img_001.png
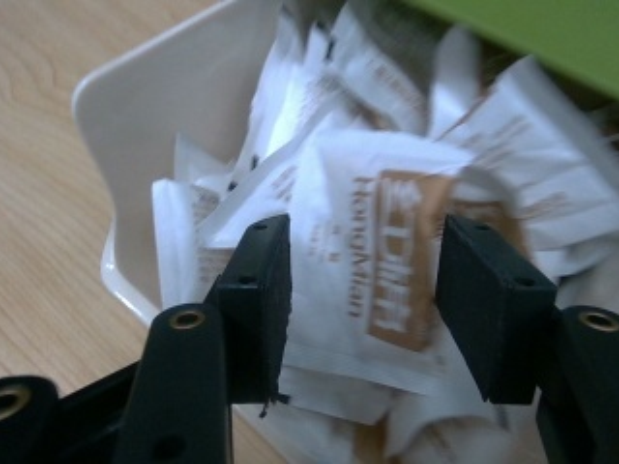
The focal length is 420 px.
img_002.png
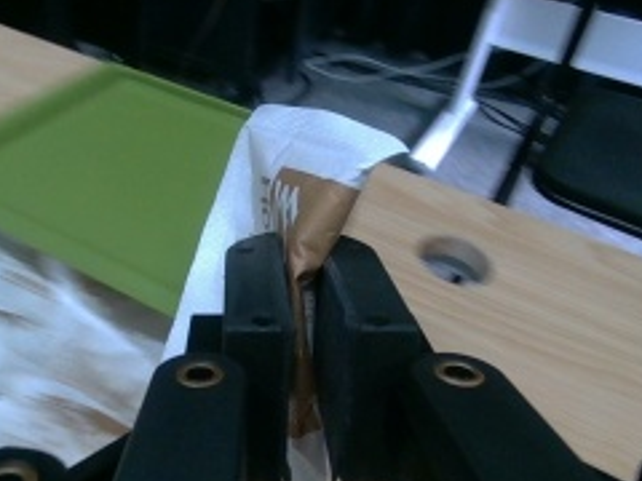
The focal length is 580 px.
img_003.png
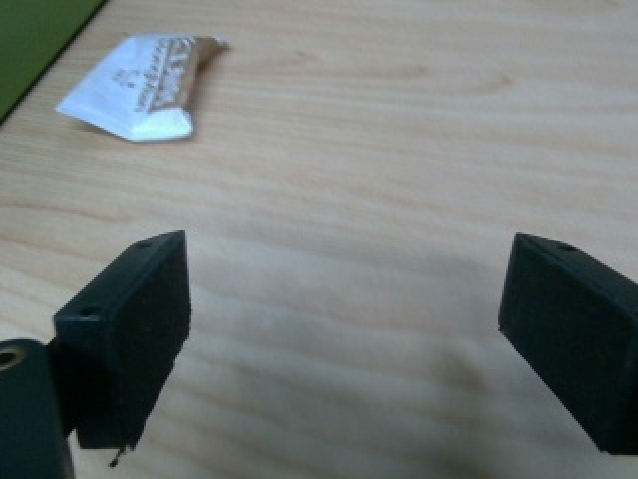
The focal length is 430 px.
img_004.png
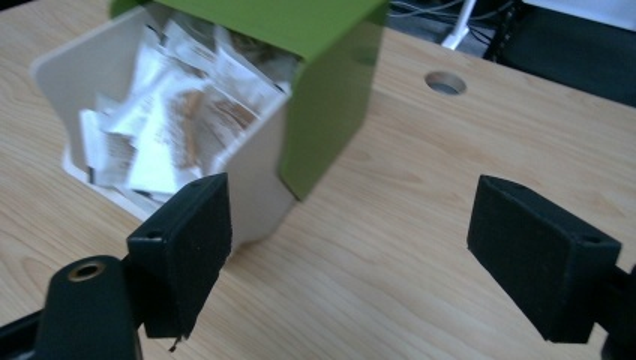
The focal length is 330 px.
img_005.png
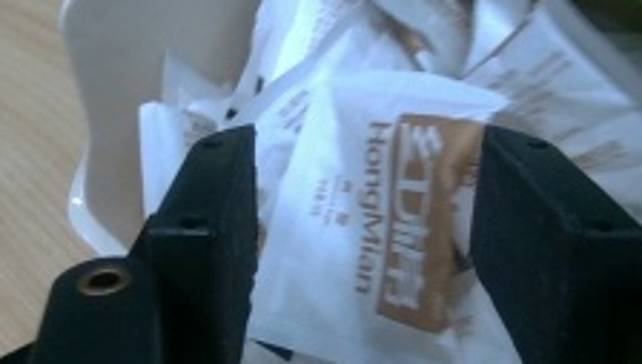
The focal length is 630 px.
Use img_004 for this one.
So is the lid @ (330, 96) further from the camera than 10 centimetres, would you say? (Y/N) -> Y
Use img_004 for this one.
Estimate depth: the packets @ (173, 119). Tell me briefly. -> Estimated at 18.5 centimetres.
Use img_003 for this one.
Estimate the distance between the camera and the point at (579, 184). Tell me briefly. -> Looks like 14.5 centimetres.
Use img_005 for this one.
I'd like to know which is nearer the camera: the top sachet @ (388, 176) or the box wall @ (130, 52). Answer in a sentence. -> The closer one is the top sachet.
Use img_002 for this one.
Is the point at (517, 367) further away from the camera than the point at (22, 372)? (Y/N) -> Y
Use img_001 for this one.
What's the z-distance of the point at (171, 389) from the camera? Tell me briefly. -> About 5.4 centimetres.
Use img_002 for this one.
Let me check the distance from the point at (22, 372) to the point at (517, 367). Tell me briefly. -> About 27.0 centimetres apart.
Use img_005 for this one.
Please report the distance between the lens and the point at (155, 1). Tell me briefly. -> Estimated at 15.8 centimetres.
